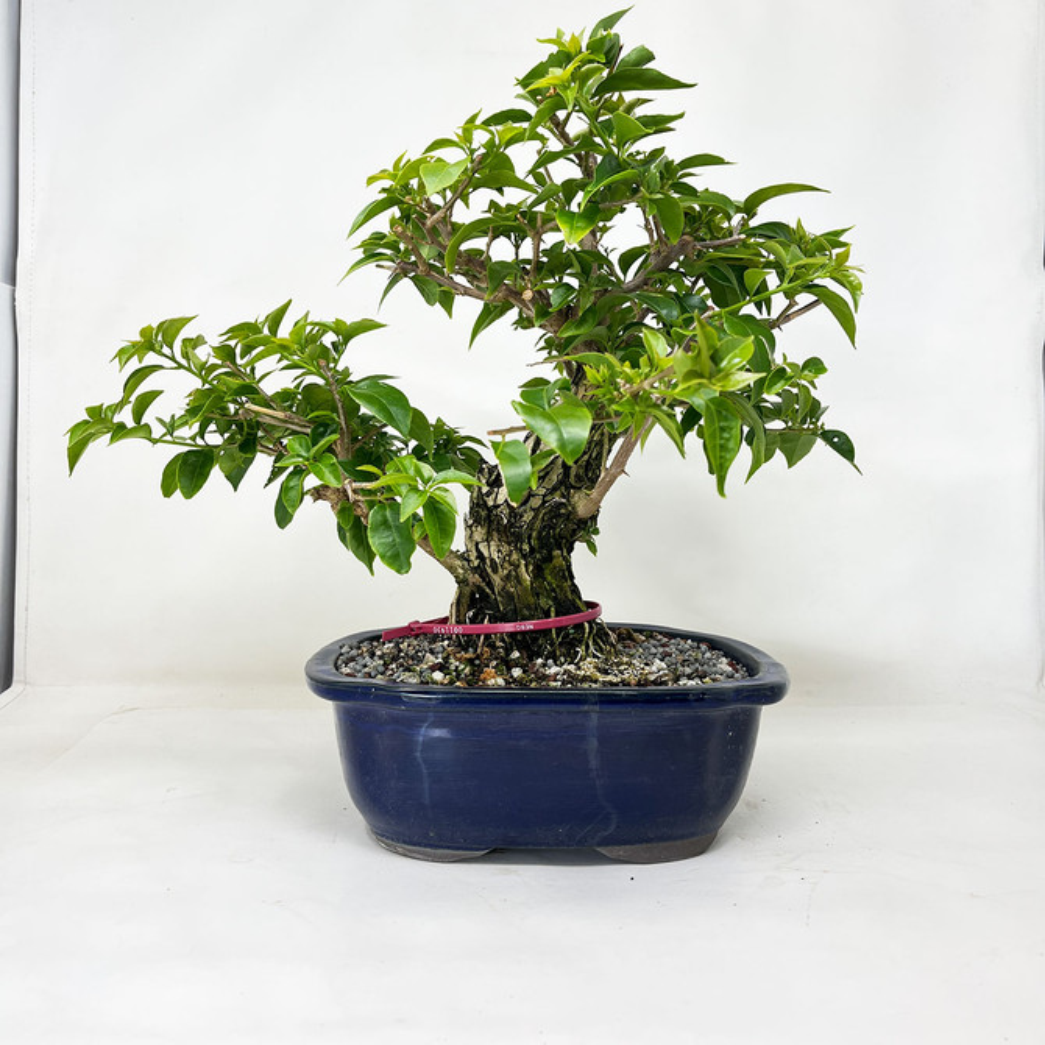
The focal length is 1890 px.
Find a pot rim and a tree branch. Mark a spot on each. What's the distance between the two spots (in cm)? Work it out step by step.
Pot rim: at (562, 696), depth ≈ 98.4 cm
Tree branch: at (674, 256), depth ≈ 99.6 cm
Offset in the image plane ≈ 23.8 cm
Depth offset = 99.6 - 98.4 = 1.2 cm
Straight-line distance = √(offset in the image plane² + depth offset²) = √(23.8² + 1.2²) = 23.8 cm
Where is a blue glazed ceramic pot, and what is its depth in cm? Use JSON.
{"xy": [549, 760], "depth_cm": 99.5}
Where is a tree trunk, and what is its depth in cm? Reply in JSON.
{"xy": [531, 549], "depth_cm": 108.4}
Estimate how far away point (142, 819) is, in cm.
109.1
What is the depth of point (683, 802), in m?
1.01
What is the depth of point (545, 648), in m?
1.07
